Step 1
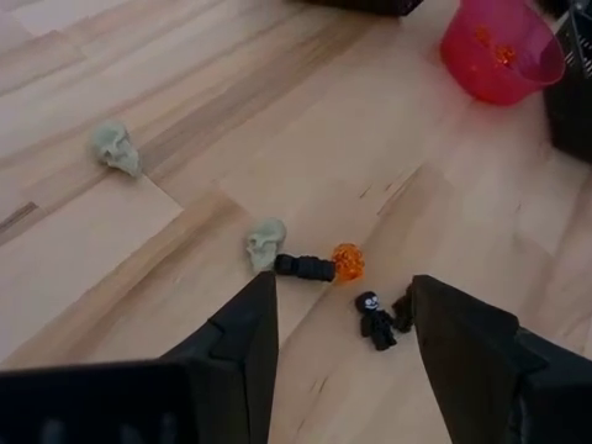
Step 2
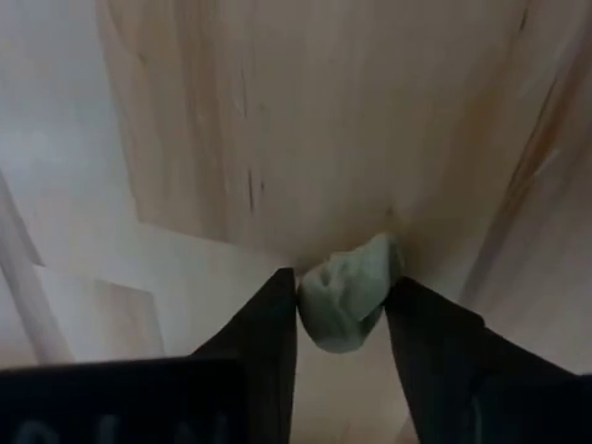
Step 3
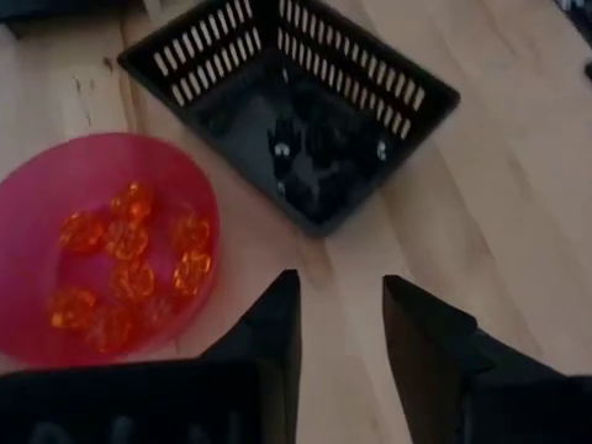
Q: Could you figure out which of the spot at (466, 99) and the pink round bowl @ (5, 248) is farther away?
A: the spot at (466, 99)
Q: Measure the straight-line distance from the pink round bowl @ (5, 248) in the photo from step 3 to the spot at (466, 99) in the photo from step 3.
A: approx. 11.3 in
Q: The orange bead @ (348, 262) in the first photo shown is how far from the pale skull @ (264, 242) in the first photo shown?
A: approx. 2.1 in
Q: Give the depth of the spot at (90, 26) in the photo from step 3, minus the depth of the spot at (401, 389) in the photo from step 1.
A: 3.2 in
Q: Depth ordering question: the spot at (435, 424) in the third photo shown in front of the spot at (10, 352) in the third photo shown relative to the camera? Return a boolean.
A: true
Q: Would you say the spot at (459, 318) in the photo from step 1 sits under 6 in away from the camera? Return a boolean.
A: true
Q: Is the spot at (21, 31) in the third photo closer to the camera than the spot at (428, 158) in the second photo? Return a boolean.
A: false
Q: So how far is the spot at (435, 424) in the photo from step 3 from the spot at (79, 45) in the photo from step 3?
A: approx. 13.5 in
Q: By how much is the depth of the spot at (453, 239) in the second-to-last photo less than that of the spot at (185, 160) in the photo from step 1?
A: 6.4 in
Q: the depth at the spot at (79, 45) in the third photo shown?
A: approx. 12.0 in
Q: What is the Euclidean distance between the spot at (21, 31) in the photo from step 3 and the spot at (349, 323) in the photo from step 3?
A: approx. 12.6 in
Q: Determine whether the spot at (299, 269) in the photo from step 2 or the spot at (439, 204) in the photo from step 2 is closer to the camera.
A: the spot at (439, 204) in the photo from step 2
